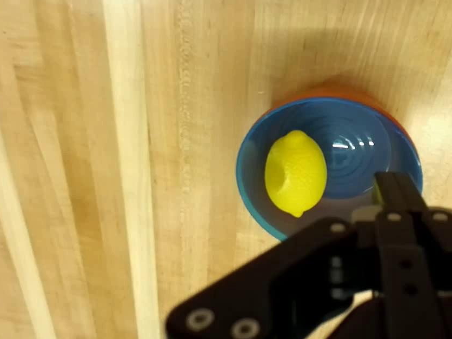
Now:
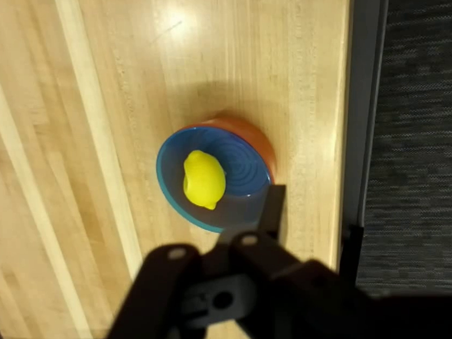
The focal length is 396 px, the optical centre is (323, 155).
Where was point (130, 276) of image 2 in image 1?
[133, 286]
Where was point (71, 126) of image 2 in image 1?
[78, 74]
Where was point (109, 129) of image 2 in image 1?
[143, 84]
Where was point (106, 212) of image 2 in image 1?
[113, 201]
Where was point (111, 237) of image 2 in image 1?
[114, 235]
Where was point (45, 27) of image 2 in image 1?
out of view
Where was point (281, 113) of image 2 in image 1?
[428, 88]
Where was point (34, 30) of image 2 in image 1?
out of view
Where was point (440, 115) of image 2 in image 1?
hidden
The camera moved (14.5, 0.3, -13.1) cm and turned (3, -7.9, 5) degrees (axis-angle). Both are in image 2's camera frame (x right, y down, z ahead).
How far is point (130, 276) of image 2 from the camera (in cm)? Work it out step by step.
Same point in image 1: (133, 286)
Lens distortion: small
Corrected for the turn = (133, 286) rotated by (-3, 7.9, -5) degrees = (206, 315)
Disparity in x = 206 − 130 = 76 px
Pixels from centre = 206 − 323 = -117 px
Depth = (focal length × move right − pixels from centre × move ahead) ÷ disparity = (396 × 14.5 − (-117) × (-13.1)) ÷ 76 = (5742 − 1532.7) ÷ 76 = 4209.3 ÷ 76 = 55.4 cm
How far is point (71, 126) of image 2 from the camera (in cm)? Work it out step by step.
Same point in image 1: (78, 74)
Lens distortion: small
Corrected for the turn = (78, 74) rotated by (-3, 7.9, -5) degrees = (145, 118)
Disparity in x = 145 − 71 = 74 px
Pixels from centre = 145 − 323 = -178 px
Depth = (focal length × move right − pixels from centre × move ahead) ÷ disparity = (396 × 14.5 − (-178) × (-13.1)) ÷ 74 = (5742 − 2331.8) ÷ 74 = 3410.2 ÷ 74 = 46.1 cm
